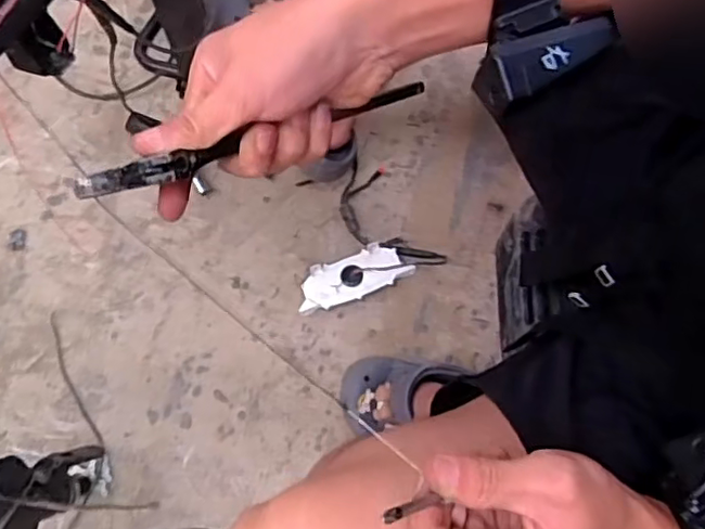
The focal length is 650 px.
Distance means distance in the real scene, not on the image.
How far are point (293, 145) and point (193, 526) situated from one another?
1.951ft

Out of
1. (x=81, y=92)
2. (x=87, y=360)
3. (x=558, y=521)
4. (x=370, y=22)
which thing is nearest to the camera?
(x=558, y=521)

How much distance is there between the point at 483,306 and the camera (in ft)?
2.702

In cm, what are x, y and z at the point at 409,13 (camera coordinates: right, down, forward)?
(2.7, -12.1, 31.2)

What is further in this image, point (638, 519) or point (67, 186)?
point (67, 186)

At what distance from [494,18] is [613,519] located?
246mm

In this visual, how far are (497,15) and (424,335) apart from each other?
0.538 meters

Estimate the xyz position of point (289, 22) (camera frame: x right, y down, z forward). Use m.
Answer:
(-0.029, -0.112, 0.300)

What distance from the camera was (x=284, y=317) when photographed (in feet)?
2.720

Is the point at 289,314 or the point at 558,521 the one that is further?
the point at 289,314

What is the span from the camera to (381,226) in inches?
33.67

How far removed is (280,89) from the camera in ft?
0.993

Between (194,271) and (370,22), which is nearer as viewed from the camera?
(370,22)

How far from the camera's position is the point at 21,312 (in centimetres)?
83.5

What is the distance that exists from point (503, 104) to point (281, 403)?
0.568m

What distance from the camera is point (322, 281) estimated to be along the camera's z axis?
818 mm

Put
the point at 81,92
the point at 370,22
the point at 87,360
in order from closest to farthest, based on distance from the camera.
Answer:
the point at 370,22
the point at 87,360
the point at 81,92

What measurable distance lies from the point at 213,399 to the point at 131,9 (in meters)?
0.587

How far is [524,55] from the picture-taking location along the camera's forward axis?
320 mm

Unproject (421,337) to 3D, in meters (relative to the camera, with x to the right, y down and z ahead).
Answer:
(0.087, 0.092, 0.819)

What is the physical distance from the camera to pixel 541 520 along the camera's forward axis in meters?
0.278

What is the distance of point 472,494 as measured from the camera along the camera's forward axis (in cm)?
27.6

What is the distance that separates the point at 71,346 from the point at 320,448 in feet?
1.124
